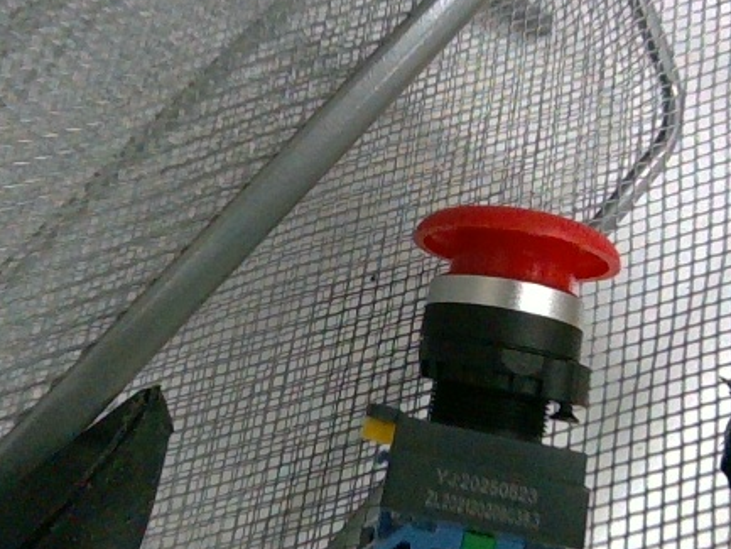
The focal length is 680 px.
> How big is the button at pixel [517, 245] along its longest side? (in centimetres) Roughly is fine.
approximately 3 centimetres
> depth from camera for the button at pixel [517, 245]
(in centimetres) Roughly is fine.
approximately 11 centimetres
